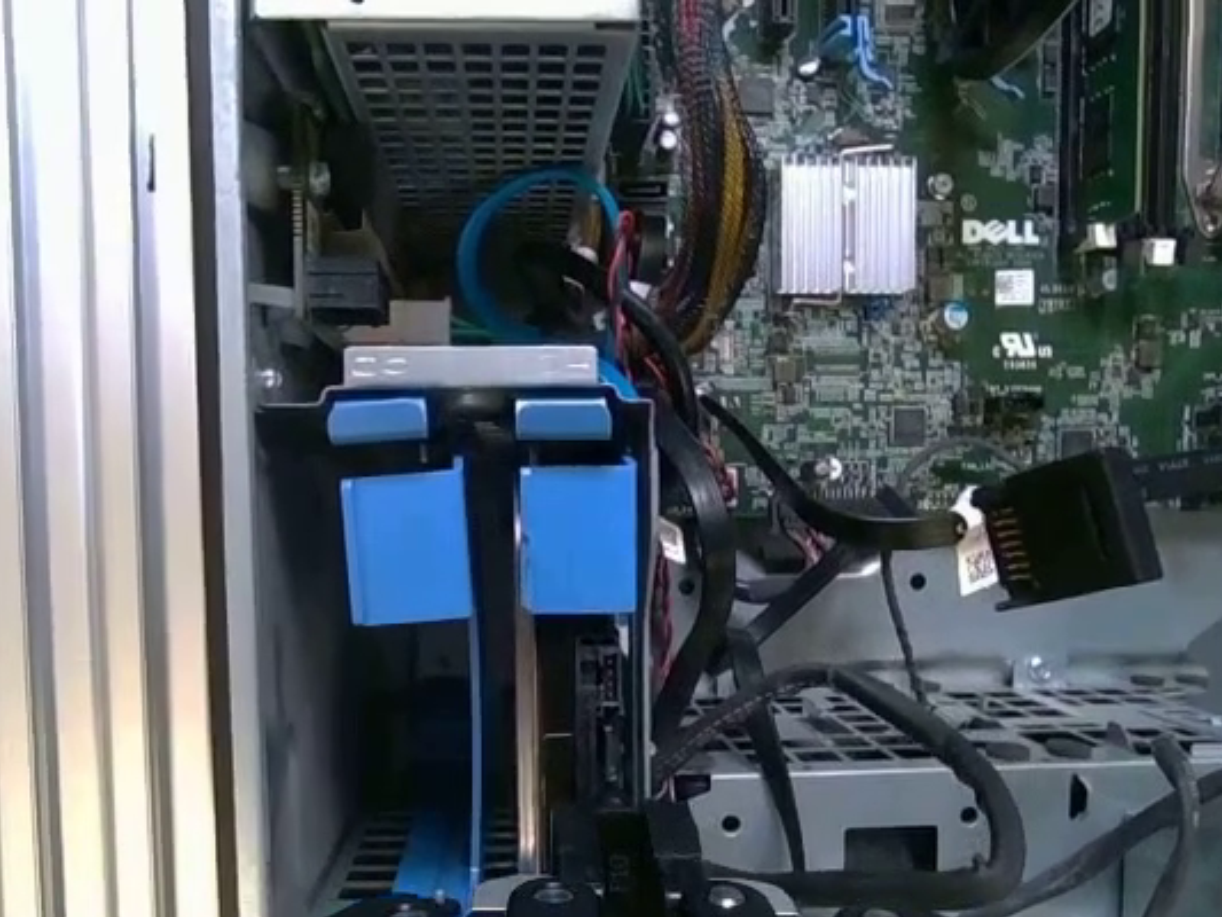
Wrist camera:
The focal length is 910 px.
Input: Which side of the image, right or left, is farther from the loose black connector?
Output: Left
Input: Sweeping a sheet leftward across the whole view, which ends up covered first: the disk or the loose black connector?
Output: The loose black connector
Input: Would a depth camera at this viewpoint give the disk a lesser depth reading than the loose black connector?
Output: No
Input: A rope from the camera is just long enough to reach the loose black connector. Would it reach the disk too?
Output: No
